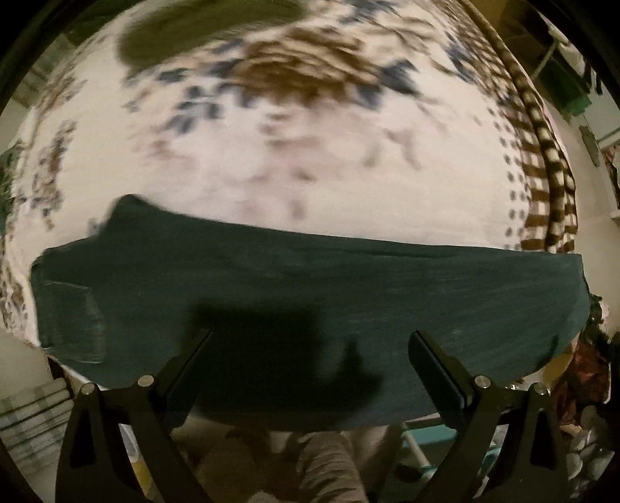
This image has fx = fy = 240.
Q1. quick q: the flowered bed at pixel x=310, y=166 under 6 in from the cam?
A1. no

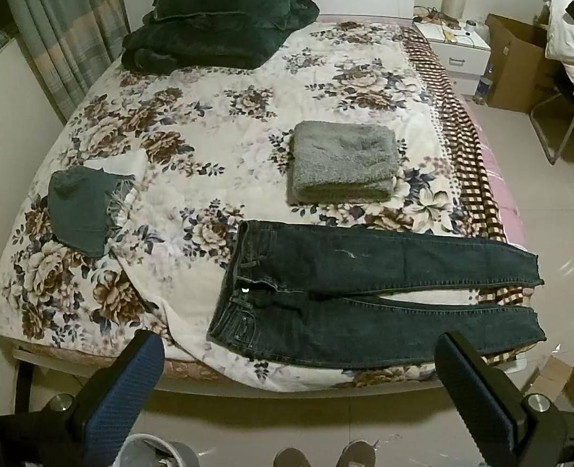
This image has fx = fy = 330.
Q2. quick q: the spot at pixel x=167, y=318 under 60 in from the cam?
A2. yes

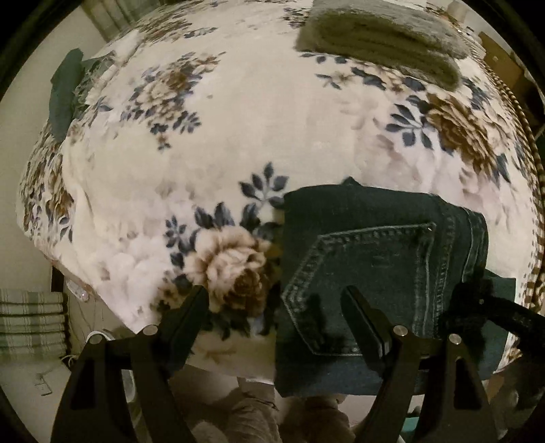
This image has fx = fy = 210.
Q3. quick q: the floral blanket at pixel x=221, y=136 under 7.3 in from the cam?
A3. no

